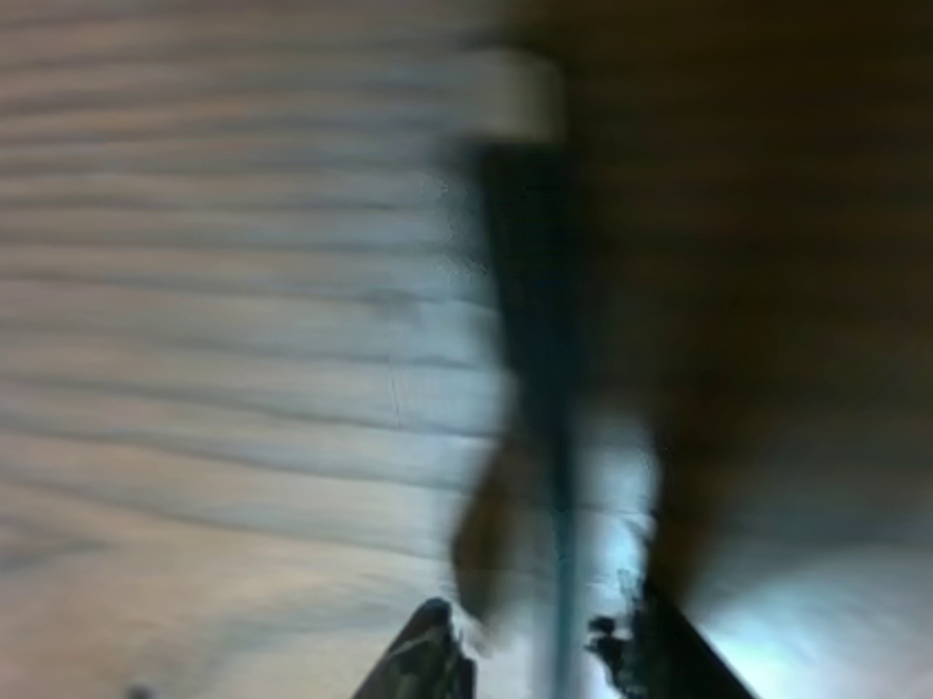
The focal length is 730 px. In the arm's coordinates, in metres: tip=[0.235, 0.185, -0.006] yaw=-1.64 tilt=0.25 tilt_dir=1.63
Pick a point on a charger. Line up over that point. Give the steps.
Charger: pixel (533, 332)
Going straight down, the gripper lands at: (536, 629)
Gap right in the image ~ 0.000 m
Gap up in the image ~ 0.045 m
Image right, in the arm's axes = (cos(yaw), sin(yaw)) = (cos(-1.64), sin(-1.64)) = (-0.069, -0.998)
Image up, in the arm's axes = (-sin(yaw), cos(yaw)) = (0.998, -0.069)
Move = gap right * image right + gap up * image up = 0.000 * (-0.069, -0.998) + 0.045 * (0.998, -0.069) = (0.045, -0.003) m
New position = tip + move = (0.235, 0.185) + (0.045, -0.003) = (0.280, 0.182) m
Length of the move = sqrt(0.045**2 + (-0.003)**2) = 0.045 m
Lined up before the move (within 0.02 m)? 0.045 >= 0.02, so no
